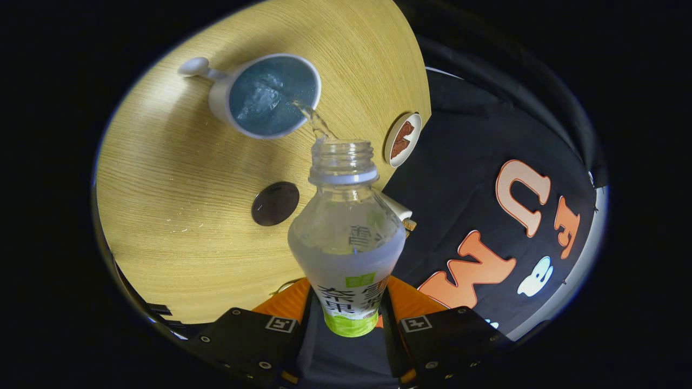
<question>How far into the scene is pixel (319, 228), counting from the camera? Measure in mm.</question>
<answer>80 millimetres.</answer>
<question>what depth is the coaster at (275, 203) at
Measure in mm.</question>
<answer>357 millimetres.</answer>
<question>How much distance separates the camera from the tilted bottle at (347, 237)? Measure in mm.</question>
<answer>76 millimetres.</answer>
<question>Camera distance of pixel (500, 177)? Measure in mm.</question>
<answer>514 millimetres.</answer>
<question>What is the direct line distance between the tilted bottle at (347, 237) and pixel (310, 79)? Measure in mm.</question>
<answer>200 millimetres.</answer>
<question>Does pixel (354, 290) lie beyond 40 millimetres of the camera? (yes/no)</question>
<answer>Yes.</answer>
